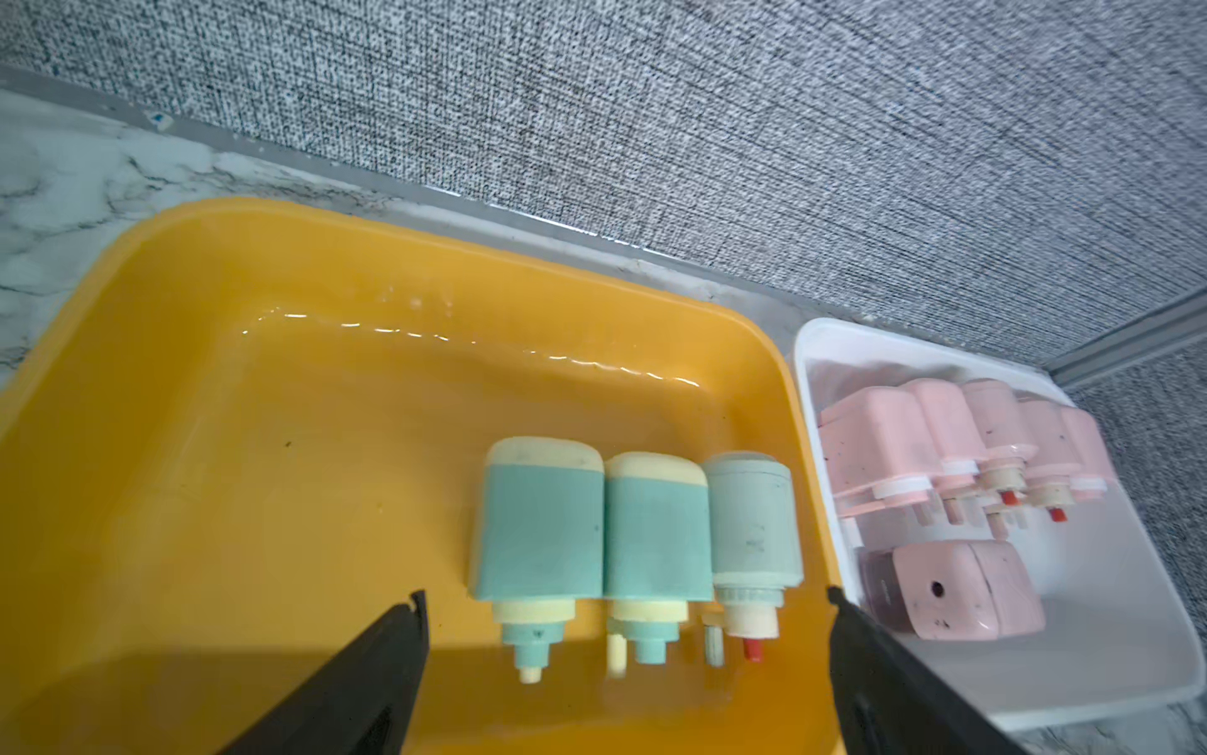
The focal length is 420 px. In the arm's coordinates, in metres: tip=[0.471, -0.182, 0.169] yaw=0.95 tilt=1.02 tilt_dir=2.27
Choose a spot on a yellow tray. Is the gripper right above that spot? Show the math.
Yellow tray: pixel (261, 399)
Going straight down, the gripper lands at: (536, 627)
Error right in the image ≈ -0.143 m
Error up in the image ≈ 0.100 m
Image right, in the arm's axes = (cos(yaw), sin(yaw)) = (cos(0.95), sin(0.95)) = (0.582, 0.813)
Image up, in the arm's axes = (-sin(yaw), cos(yaw)) = (-0.813, 0.582)
Move = error right * image right + error up * image up = -0.143 * (0.582, 0.813) + 0.100 * (-0.813, 0.582) = (-0.165, -0.058) m
New position = tip + move = (0.471, -0.182) + (-0.165, -0.058) = (0.306, -0.240) m
Length of the move = sqrt((-0.165)^2 + (-0.058)^2) = 0.175 m
Lined up (within 0.02 m)? 0.175 >= 0.02, so no
